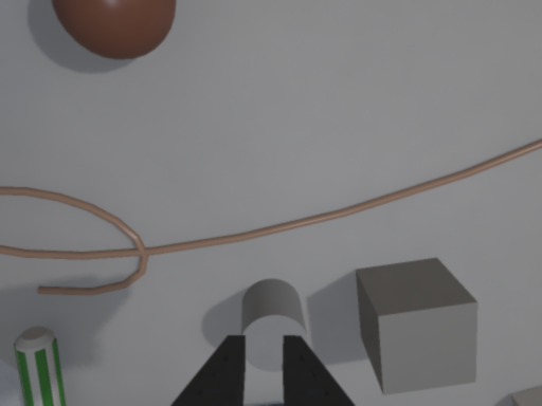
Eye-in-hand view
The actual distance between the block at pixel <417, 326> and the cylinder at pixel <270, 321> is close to 6.3 cm.
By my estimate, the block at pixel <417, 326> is 18.4 cm from the camera.
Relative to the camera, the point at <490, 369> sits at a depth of 24.6 cm.
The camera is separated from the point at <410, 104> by 19.6 cm.
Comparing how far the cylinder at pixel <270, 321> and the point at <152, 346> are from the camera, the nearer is the cylinder at pixel <270, 321>.
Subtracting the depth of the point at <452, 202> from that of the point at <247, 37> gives -2.9 cm.
